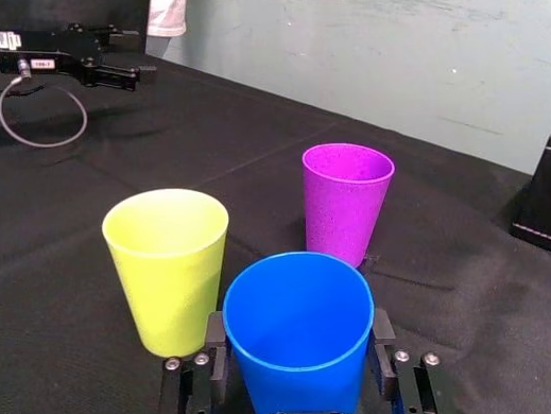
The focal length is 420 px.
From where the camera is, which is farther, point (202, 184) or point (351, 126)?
point (351, 126)

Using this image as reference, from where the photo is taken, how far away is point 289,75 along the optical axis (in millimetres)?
1002

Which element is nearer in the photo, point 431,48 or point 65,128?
point 65,128

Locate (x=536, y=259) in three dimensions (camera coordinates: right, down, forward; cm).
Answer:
(21.3, 4.3, 34.0)

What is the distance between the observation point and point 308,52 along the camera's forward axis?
0.943 m

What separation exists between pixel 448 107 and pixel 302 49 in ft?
1.193

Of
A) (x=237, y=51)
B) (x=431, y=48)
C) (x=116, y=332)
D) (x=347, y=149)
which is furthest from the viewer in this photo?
(x=237, y=51)

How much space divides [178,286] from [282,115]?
44.5 cm

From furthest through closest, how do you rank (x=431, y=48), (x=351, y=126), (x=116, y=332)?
(x=431, y=48) → (x=351, y=126) → (x=116, y=332)

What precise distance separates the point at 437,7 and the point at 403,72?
0.411 feet

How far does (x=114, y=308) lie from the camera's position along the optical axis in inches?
10.67

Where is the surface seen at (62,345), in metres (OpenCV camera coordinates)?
(-0.125, 0.081, 0.243)

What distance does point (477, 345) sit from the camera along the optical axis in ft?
0.856

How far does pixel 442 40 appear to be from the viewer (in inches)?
29.01

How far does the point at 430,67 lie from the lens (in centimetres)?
76.7

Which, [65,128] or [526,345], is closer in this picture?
[526,345]

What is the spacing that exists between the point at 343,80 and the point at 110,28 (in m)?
0.546

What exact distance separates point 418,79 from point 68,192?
25.77 inches

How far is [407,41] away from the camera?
2.562 ft

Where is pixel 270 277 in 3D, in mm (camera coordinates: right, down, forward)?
(-2, 31, 186)

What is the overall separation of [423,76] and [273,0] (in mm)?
410

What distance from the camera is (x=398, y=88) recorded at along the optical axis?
823 mm

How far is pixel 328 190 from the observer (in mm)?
271
